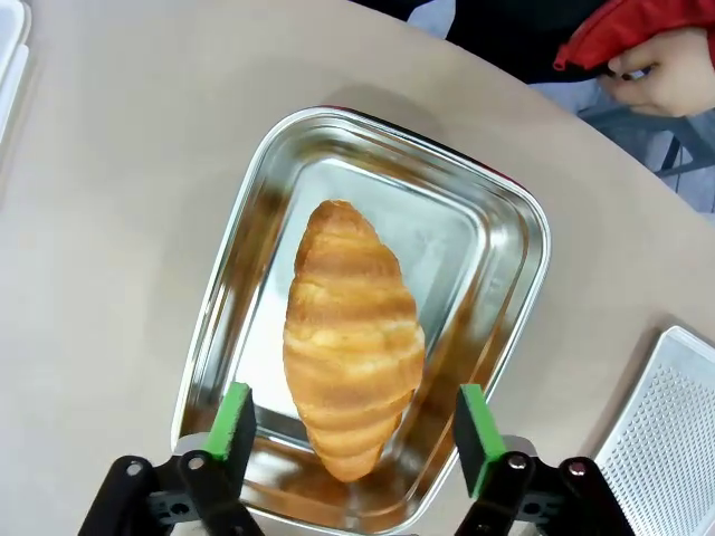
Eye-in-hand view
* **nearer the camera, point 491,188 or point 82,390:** point 491,188
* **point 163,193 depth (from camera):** 7.8 in
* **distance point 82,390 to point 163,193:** 5.7 in
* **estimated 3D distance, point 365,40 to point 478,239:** 4.8 in
